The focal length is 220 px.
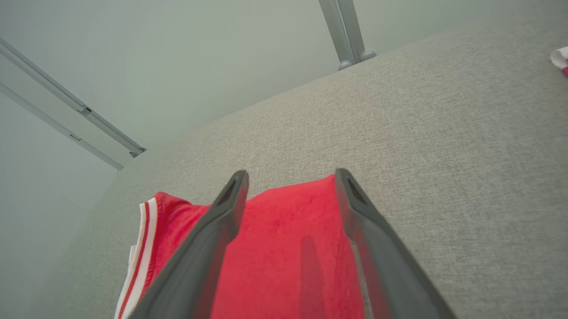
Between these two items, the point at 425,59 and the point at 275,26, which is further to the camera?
the point at 275,26

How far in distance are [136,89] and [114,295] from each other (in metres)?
0.745

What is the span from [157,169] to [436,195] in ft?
1.474

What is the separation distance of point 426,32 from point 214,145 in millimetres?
583

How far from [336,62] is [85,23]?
74.9 cm

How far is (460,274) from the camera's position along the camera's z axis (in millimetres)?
128

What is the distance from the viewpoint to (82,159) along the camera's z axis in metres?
0.828

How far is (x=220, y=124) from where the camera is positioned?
1.434ft

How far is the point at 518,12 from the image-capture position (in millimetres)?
254

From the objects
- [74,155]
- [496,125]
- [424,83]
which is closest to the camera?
[496,125]

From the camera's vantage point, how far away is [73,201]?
0.760 meters

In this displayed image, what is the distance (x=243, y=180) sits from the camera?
0.329 feet

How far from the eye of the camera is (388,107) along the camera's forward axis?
237 millimetres

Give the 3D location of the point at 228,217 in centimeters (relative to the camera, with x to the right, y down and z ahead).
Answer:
(-2.1, 2.2, 8.2)

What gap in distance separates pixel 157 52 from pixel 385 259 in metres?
0.816

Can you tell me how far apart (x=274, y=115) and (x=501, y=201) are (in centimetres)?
27.7

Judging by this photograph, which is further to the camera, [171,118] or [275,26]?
[171,118]

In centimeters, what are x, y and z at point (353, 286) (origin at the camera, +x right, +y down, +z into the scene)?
(4.1, 7.5, 12.9)

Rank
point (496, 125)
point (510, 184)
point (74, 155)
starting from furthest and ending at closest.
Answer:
point (74, 155), point (496, 125), point (510, 184)

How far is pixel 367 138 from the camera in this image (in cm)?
22.2

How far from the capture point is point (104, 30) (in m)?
0.631

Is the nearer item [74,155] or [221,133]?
[221,133]

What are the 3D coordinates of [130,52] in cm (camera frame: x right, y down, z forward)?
(-48.6, -33.4, 67.6)
